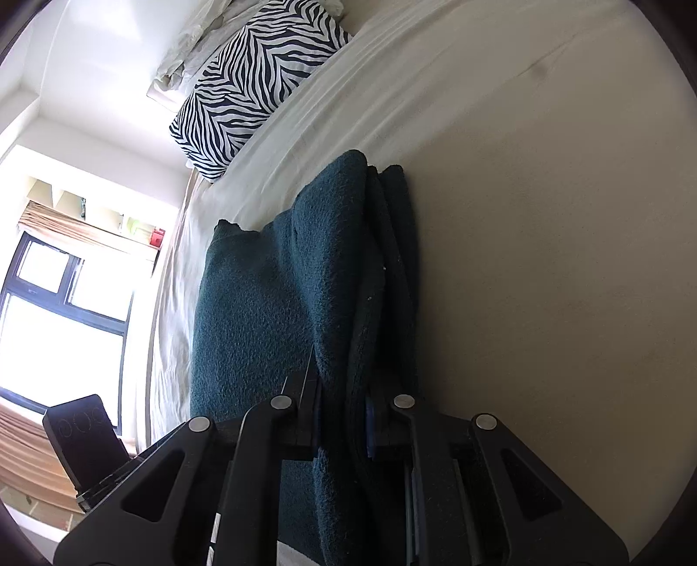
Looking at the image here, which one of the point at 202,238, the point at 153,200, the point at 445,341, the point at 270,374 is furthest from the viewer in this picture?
the point at 153,200

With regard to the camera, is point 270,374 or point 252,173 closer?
point 270,374

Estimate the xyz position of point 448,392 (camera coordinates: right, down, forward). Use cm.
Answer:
(4.8, 5.1, 10.8)

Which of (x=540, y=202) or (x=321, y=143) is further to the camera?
(x=321, y=143)

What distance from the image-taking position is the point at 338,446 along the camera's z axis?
8.1cm

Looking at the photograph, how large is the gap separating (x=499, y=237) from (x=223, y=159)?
751 millimetres

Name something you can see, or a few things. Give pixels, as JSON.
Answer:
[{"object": "window", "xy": [57, 314]}]

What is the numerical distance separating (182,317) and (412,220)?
51.8cm

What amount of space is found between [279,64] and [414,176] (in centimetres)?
53.2

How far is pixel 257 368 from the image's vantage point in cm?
14.5

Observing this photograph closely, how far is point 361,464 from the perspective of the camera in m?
0.08

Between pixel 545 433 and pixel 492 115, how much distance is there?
0.564ft

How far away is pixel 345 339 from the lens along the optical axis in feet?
0.32

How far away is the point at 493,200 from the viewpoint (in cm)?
11.7

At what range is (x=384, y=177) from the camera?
0.16 m

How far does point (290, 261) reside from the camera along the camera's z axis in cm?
17.1

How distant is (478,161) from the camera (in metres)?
0.13

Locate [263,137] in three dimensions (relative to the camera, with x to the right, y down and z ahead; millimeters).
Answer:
(-157, -280, 469)
